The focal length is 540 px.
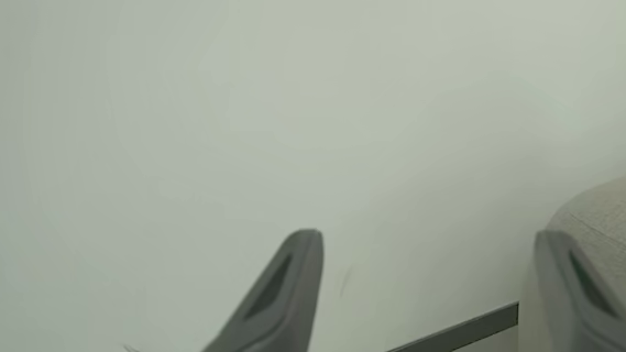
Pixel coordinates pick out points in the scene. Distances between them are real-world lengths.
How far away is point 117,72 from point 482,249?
56.0 cm

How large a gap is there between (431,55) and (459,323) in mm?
446

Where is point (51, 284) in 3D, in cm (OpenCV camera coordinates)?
(-28.3, 12.1, 65.7)

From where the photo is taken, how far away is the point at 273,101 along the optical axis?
2.193 feet

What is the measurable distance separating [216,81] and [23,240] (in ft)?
0.857

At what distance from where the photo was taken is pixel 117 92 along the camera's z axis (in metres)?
0.622

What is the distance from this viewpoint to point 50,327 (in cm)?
67.0

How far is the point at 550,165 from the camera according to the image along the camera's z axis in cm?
82.0

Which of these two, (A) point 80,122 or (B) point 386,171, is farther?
(B) point 386,171

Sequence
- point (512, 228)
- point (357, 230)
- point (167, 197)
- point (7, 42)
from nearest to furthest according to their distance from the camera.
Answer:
point (7, 42) < point (167, 197) < point (357, 230) < point (512, 228)

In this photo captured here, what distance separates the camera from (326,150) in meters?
0.704

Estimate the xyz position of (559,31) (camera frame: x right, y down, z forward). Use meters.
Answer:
(0.357, -0.216, 0.743)

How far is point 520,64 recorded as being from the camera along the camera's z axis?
0.744 metres

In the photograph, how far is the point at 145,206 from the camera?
0.663 metres

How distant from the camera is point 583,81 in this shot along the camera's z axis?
0.786 meters

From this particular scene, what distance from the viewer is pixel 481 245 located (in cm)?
82.7

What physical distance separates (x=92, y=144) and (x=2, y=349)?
0.253 m

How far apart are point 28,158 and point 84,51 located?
0.124 m

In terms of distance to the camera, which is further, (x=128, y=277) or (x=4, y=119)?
(x=128, y=277)

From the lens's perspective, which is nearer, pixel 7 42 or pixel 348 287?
pixel 7 42

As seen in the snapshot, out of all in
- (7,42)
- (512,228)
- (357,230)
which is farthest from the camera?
(512,228)

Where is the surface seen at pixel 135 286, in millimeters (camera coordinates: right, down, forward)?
(-204, 132, 684)

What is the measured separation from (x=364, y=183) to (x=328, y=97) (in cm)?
12.8
